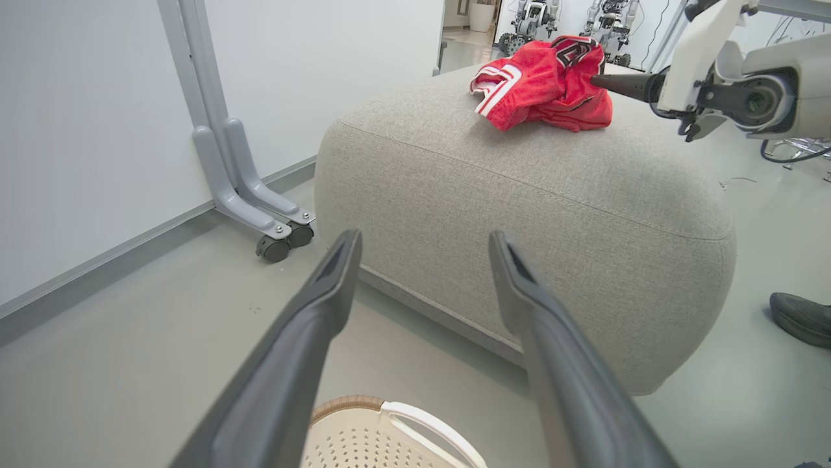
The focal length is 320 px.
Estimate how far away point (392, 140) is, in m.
0.416
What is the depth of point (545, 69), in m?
0.362
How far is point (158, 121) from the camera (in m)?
0.546
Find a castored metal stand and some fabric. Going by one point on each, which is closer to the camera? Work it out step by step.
Castored metal stand: at (221, 140), depth ≈ 65.4 cm
Fabric: at (535, 86), depth ≈ 35.6 cm
Comparison: 35.6 < 65.4
Answer: fabric
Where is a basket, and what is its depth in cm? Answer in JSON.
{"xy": [361, 437], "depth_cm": 33.7}
